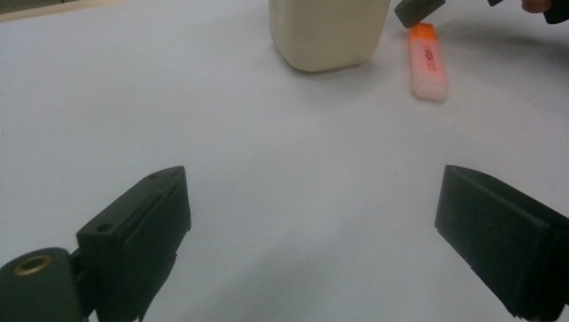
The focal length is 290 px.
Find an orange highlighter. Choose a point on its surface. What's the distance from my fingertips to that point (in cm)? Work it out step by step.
Where the fingertips would meet: at (309, 180), depth ≈ 11.4 cm
Orange highlighter: at (430, 79), depth ≈ 22.1 cm
Ahead = object depth - fingertip depth = 22.1 - 11.4 = 10.7 cm
Right of the fingertips ≈ 10.1 cm
Down from the fingertips ≈ -7.0 cm
Distance = √(ahead² + right² + down²) = √(10.7² + 10.1² + (-7.0)²) = 16.3 cm
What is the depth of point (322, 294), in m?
0.13
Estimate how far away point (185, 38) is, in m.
0.28
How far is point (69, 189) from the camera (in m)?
0.16
